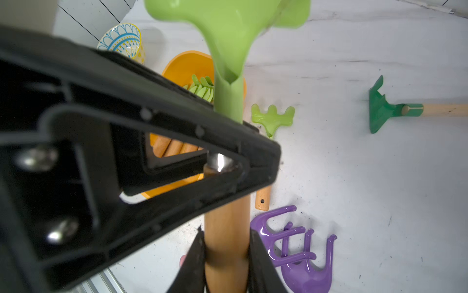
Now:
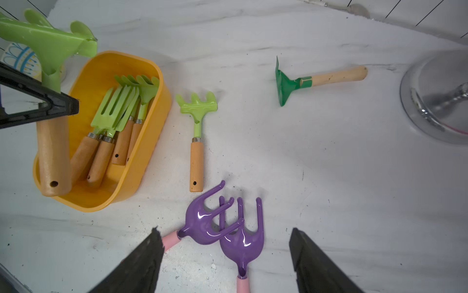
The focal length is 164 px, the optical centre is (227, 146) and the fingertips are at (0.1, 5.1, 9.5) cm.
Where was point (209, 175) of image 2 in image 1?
[274, 194]
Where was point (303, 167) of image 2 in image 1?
[392, 211]
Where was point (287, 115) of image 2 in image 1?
[379, 145]
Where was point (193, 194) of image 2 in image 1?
[257, 211]
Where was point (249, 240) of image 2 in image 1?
[313, 276]
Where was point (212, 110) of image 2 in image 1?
[286, 124]
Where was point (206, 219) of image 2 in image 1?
[268, 240]
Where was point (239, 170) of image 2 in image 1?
[310, 196]
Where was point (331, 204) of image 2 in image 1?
[425, 264]
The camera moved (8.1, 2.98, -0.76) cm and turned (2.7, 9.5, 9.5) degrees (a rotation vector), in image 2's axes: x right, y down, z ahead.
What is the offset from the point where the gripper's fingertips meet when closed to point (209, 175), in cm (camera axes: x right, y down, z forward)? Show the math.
Same point in image 1: (274, 194)
Lens distortion: small
Without the rotation = (274, 194) rotated by (-2.7, -9.5, -9.5) degrees = (254, 195)
Parallax in x = 254 - 209 = 45 px
Pixels from centre = 254 - 227 = 27 px
Depth = (focal length * move right - pixels from centre * move ahead) / parallax = (164 * 8.1 - 27 * (-0.76)) / 45 = (1328.4 - (-20.52)) / 45 = 1348.92 / 45 = 30.0 cm
Right of the camera ≈ -3.4 cm
Down from the camera ≈ 5.0 cm
Offset = (right, down, depth) - fingertips = (-3.4, 5.0, 30.0) - (0.1, 5.1, 9.5) = (-3.5, -0.1, 20.5) cm
Between the fingers? no
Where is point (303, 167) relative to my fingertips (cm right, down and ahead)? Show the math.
Same point in image 1: (392, 211)
Lens distortion: small
Without the rotation = (392, 211) rotated by (-2.7, -9.5, -9.5) degrees = (354, 188)
Parallax in x = 354 - 303 = 51 px
Pixels from centre = 354 - 227 = 127 px
Depth = (focal length * move right - pixels from centre * move ahead) / parallax = (164 * 8.1 - 127 * (-0.76)) / 51 = (1328.4 - (-96.52)) / 51 = 1424.92 / 51 = 27.9 cm
Right of the camera ≈ 13.0 cm
Down from the camera ≈ 3.3 cm
Offset = (right, down, depth) - fingertips = (13.0, 3.3, 27.9) - (0.1, 5.1, 9.5) = (12.9, -1.8, 18.4) cm
Between the fingers? no
